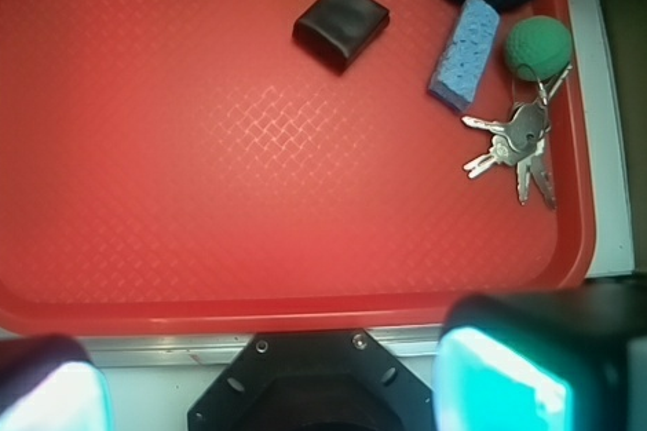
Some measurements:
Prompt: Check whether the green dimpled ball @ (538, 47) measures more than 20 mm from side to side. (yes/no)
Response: Yes

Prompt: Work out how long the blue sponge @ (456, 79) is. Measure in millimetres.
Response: 69

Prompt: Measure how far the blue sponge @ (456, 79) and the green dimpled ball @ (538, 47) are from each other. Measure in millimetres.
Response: 53

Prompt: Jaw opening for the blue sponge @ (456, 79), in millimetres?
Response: 27

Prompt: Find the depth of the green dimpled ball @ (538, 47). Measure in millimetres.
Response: 271

